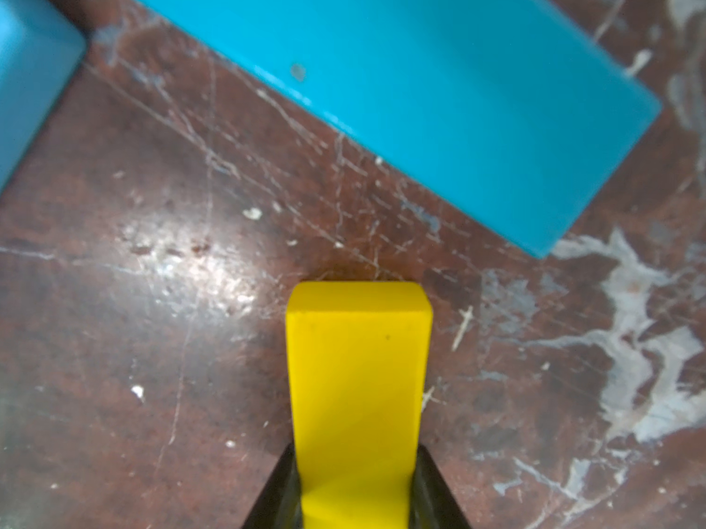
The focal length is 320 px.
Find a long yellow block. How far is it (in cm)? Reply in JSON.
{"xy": [358, 328], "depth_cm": 6.4}
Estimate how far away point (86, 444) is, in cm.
9.4
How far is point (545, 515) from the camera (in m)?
0.11
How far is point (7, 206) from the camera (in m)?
0.07
